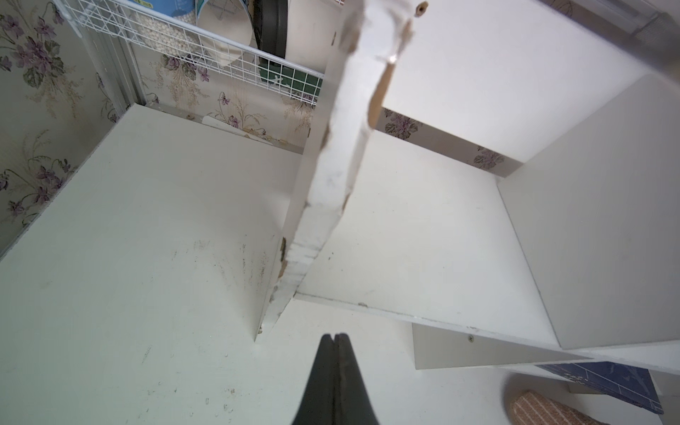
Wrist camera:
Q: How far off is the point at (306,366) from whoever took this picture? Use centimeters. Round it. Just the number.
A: 32
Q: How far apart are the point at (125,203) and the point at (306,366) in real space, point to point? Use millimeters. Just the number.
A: 347
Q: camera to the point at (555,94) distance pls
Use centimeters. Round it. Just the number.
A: 16
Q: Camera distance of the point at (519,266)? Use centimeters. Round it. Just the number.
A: 18
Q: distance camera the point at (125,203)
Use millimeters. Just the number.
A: 356
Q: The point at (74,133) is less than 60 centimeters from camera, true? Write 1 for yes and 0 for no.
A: 1
